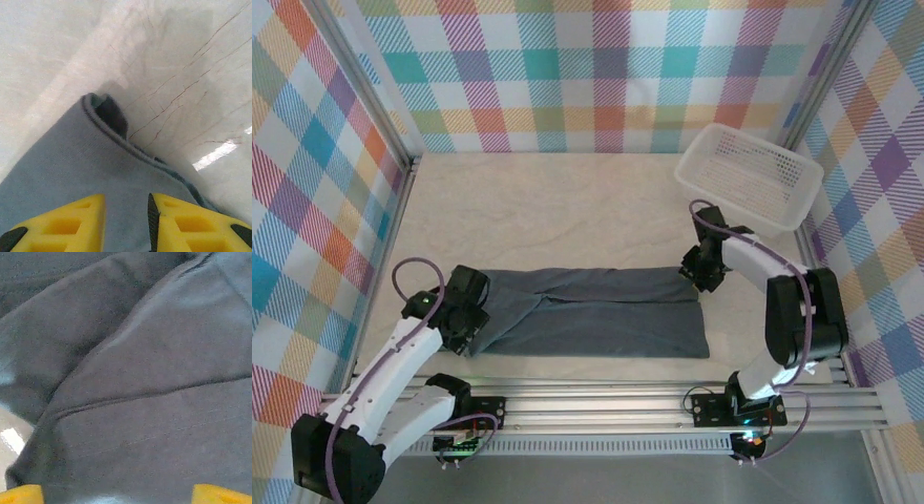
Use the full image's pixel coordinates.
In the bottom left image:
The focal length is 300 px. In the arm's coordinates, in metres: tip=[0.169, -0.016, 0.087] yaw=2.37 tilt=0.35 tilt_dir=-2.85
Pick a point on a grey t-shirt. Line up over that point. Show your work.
Grey t-shirt: pixel (179, 381)
Going straight down, the gripper lands at: (97, 444)
Offset right in the picture: about 0.045 m
Offset up in the picture: about 0.028 m
Picture right, in the arm's axes = (cos(yaw), sin(yaw)) = (cos(2.37), sin(2.37)) = (-0.717, 0.697)
Picture up, in the arm's axes = (-sin(yaw), cos(yaw)) = (-0.697, -0.717)
Move = offset right * picture right + offset up * picture up = 0.045 * (-0.717, 0.697) + 0.028 * (-0.697, -0.717) = (-0.052, 0.011) m
Goal = tip + move = (0.169, -0.016) + (-0.052, 0.011) = (0.117, -0.005) m
Length of the move = sqrt((-0.052)^2 + 0.011^2) = 0.053 m
Lined up before the move (within 0.02 m)? 0.053 >= 0.02, so no
